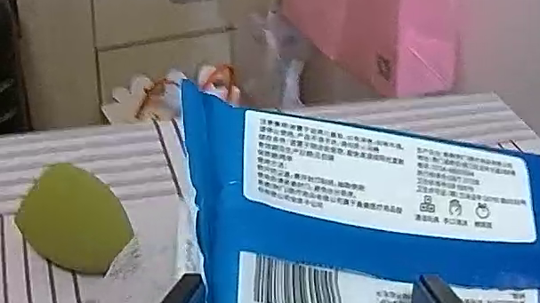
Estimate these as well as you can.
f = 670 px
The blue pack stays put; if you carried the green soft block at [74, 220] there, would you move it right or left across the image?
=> Right
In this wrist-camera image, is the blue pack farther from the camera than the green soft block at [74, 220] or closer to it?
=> Closer
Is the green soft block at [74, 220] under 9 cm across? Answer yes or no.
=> Yes
